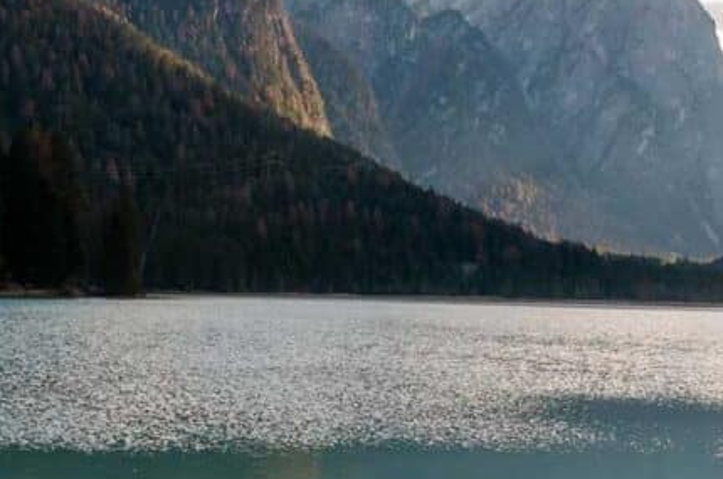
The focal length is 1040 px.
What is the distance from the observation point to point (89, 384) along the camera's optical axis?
4579cm

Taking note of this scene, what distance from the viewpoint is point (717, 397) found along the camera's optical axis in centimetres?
5726

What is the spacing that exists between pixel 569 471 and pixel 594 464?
1.84 metres

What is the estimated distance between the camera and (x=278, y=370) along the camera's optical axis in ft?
188

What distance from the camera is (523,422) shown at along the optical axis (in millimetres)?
42953

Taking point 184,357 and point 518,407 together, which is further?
point 184,357

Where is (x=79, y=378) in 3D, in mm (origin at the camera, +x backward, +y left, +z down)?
(-47435, 13245, 6657)

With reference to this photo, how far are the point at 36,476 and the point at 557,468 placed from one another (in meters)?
16.2

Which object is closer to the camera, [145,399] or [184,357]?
[145,399]

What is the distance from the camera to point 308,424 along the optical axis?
38579 millimetres

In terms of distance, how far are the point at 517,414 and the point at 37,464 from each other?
23.0m

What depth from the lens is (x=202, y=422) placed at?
37.2 meters

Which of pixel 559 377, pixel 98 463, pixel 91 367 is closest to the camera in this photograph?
pixel 98 463

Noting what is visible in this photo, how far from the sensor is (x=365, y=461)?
32.3 metres

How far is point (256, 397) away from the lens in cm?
4526

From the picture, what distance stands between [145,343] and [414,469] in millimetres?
40541

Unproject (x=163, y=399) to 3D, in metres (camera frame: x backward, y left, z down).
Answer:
(-42.61, 8.26, 6.74)

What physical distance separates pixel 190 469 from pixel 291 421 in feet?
34.1

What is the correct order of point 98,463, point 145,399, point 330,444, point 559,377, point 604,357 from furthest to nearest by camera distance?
point 604,357
point 559,377
point 145,399
point 330,444
point 98,463

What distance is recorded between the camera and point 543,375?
209ft

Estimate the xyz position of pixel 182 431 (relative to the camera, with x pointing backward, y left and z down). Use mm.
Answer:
(-35234, 6180, 6655)

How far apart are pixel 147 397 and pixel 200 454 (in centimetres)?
1225

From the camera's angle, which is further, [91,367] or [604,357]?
[604,357]
